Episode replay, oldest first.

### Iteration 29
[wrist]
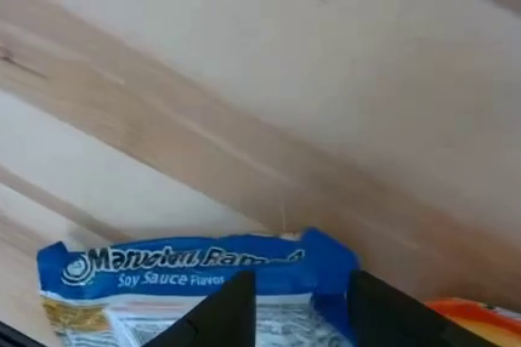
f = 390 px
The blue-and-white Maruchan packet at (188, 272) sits 4.5 cm from the gripper's fingertips.

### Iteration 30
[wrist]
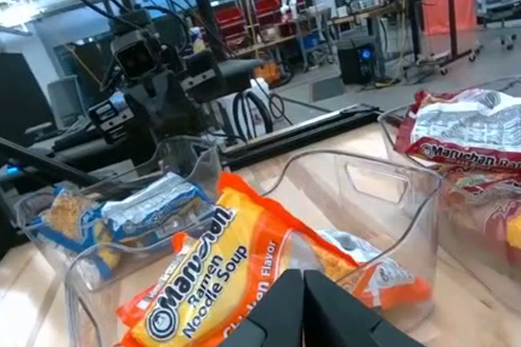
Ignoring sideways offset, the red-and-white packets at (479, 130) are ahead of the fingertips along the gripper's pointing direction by 28.2 cm.
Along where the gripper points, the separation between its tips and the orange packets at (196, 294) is 12.5 cm.
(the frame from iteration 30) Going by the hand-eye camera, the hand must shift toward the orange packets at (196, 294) down.
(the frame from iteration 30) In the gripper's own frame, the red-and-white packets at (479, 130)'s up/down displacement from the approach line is 0.5 cm up.
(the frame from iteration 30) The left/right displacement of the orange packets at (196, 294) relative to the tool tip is 5.1 cm to the left.
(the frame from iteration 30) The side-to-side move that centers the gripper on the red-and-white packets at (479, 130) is 20.0 cm to the right.
